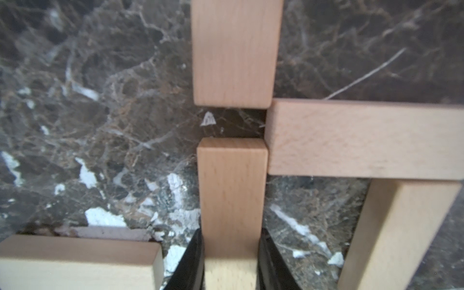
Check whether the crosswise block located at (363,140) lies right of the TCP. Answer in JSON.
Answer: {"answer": true}
